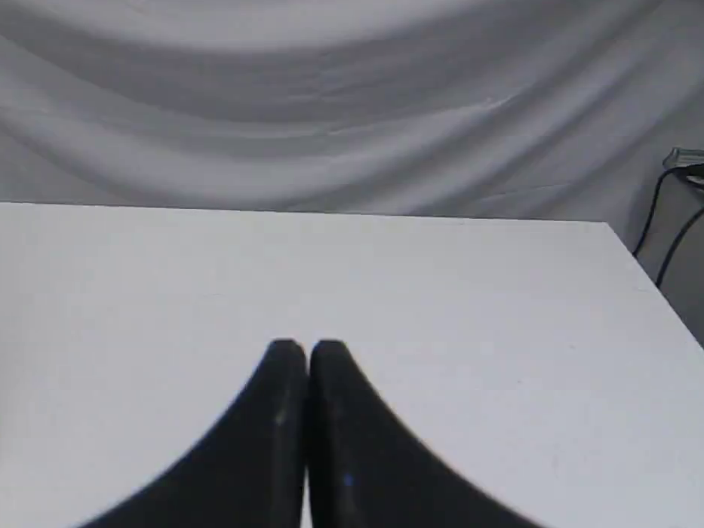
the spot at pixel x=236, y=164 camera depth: 1243 millimeters
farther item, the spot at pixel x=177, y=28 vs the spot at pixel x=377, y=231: The spot at pixel x=177, y=28
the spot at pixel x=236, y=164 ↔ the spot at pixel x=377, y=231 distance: 651 millimeters
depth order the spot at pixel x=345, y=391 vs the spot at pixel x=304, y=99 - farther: The spot at pixel x=304, y=99
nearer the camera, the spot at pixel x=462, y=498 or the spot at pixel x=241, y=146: The spot at pixel x=462, y=498
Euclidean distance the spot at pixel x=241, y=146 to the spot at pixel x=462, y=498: 1193 millimeters
